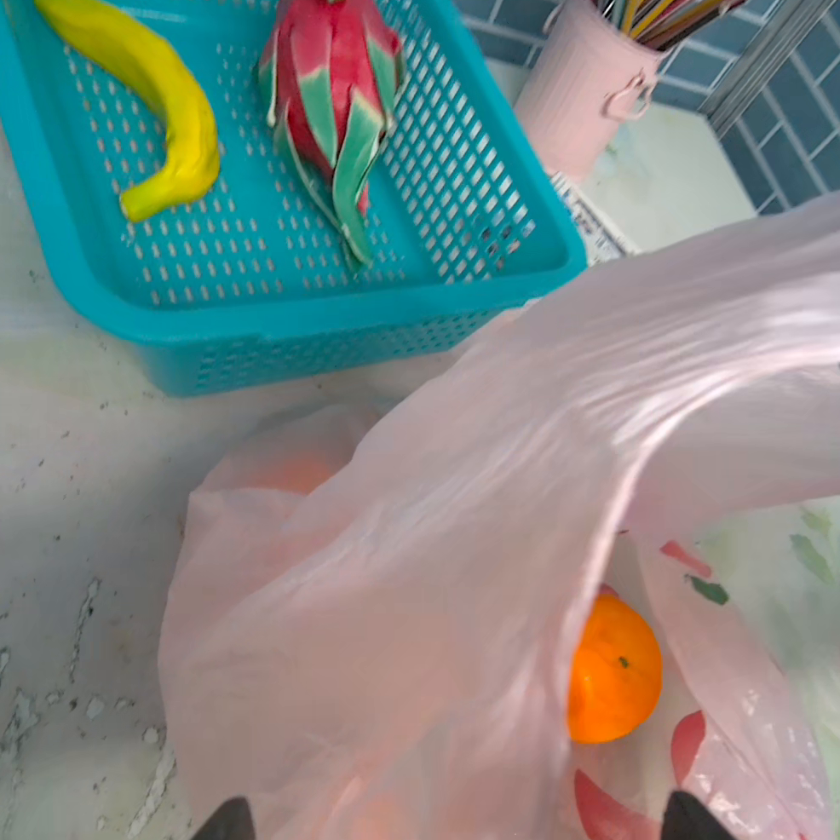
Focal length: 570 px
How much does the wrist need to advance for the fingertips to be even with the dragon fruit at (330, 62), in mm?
Approx. 348 mm.

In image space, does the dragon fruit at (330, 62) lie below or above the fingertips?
The dragon fruit at (330, 62) appears above the fingertips in the photo.

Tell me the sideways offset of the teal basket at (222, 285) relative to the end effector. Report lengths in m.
From here, 0.13 m to the left.

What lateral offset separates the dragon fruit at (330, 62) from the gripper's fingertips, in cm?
I'd say 7 cm to the left.

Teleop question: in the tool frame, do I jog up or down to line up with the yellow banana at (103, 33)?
You'd move up.

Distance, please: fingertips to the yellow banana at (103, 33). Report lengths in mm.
442 mm in a straight line.

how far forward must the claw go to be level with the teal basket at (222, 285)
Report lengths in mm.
Looks like 299 mm.

